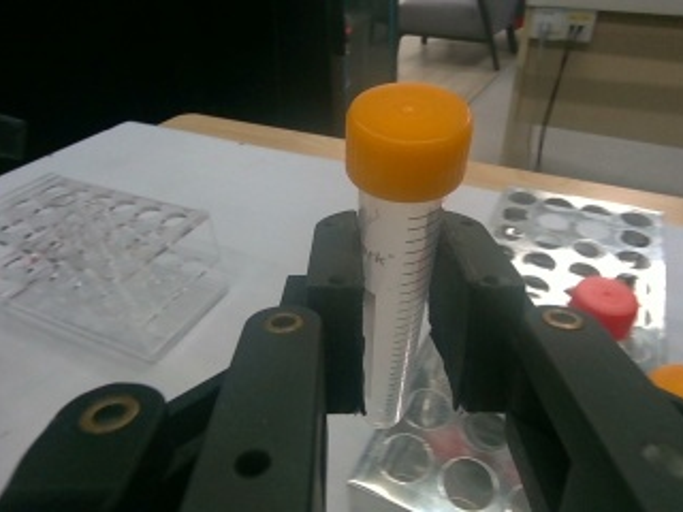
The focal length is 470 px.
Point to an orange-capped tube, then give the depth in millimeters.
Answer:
[402, 265], 85 millimeters

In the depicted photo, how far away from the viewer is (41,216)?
331 mm

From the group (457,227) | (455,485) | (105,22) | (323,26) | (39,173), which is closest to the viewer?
(457,227)

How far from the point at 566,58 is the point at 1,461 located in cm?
153.6

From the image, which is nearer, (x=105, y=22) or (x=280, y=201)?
(x=280, y=201)

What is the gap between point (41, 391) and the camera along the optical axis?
29.6cm

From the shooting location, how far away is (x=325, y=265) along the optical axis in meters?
0.081

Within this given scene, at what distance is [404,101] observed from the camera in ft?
0.220

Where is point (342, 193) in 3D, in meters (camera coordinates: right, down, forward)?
(0.002, -0.065, 0.478)

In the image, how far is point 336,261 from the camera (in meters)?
0.082

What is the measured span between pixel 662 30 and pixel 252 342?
154.3 cm

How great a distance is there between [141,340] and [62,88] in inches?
36.19

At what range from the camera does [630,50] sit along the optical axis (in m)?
1.245

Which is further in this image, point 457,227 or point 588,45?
point 588,45

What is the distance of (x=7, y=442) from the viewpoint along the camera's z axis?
26.8cm

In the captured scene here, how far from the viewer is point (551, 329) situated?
69 millimetres

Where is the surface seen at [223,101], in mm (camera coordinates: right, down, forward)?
(-351, -461, 1397)

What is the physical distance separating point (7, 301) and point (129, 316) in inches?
5.91
